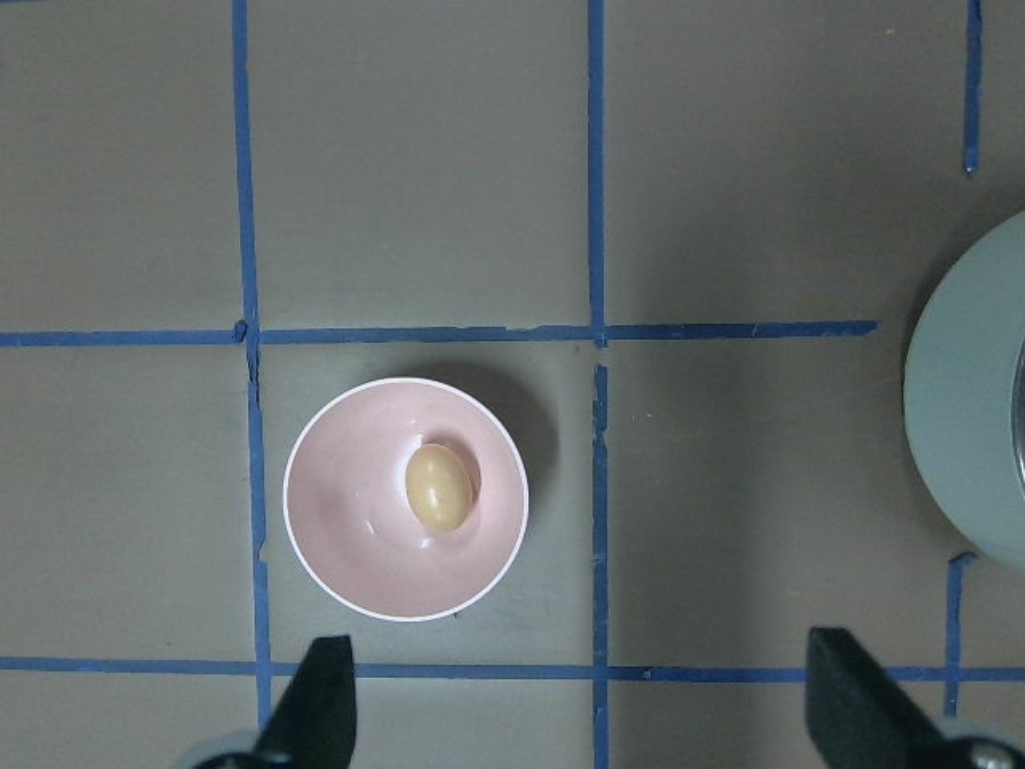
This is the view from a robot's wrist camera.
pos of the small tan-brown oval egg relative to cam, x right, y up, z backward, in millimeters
(-50, -66, -480)
